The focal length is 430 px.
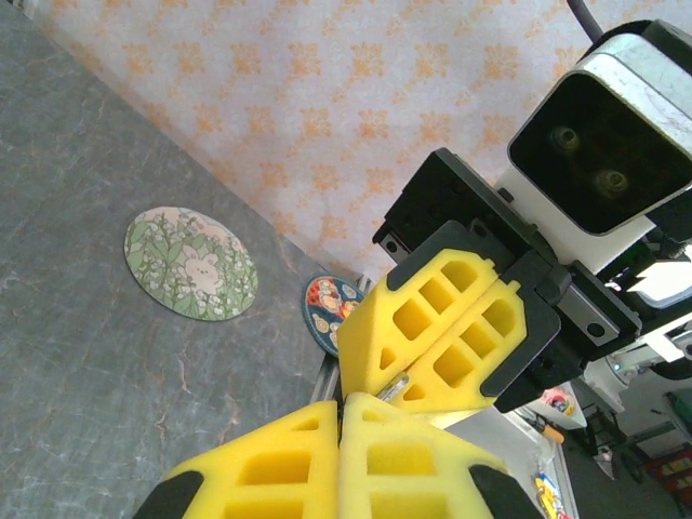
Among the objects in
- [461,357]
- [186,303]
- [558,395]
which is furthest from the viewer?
[558,395]

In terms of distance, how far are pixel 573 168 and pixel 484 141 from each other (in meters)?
0.564

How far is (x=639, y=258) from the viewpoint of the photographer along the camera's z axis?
23.9cm

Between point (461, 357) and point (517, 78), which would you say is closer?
point (461, 357)

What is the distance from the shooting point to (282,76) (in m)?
0.658

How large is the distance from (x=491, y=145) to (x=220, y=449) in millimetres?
663

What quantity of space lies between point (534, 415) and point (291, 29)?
894 mm

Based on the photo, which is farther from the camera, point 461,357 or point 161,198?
point 161,198

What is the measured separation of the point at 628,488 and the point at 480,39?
11.665 feet

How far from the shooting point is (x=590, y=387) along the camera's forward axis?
1.208 m

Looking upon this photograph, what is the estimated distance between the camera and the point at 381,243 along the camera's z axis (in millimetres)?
210

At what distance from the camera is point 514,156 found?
0.140 meters

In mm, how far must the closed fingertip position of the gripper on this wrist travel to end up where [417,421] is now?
21

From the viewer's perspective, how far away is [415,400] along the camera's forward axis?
4.83 inches

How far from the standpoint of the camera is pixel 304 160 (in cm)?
72.3

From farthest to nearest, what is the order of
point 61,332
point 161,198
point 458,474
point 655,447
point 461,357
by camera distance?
point 655,447
point 161,198
point 61,332
point 461,357
point 458,474

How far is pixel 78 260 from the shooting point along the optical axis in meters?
0.448

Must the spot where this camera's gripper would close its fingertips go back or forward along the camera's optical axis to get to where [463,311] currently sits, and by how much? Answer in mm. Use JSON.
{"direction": "forward", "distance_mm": 41}

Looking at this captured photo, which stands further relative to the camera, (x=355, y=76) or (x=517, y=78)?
(x=355, y=76)

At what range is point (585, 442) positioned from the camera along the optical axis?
296.1 centimetres

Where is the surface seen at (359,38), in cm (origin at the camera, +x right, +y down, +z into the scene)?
(2.7, -32.0, 60.9)

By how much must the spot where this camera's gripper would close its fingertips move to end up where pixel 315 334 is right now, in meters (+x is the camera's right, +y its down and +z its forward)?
(-0.038, 0.073, 0.526)

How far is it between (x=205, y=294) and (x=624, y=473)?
12.165 feet

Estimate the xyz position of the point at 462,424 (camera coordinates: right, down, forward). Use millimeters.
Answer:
(209, 282, 729)

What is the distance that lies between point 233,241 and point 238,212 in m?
0.074

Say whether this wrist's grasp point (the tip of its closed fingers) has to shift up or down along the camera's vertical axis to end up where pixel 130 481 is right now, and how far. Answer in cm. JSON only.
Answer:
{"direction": "down", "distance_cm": 15.4}

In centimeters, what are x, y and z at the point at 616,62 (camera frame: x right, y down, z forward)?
(7.0, -5.0, 10.7)
